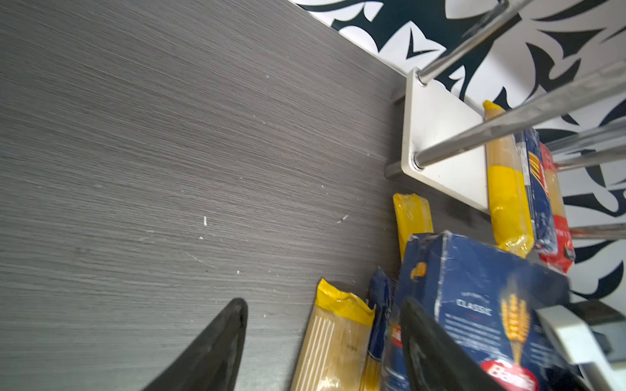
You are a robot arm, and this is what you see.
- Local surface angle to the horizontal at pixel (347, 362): 2 degrees
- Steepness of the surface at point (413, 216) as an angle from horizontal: 11 degrees
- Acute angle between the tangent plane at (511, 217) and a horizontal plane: 45 degrees
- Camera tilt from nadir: 27 degrees
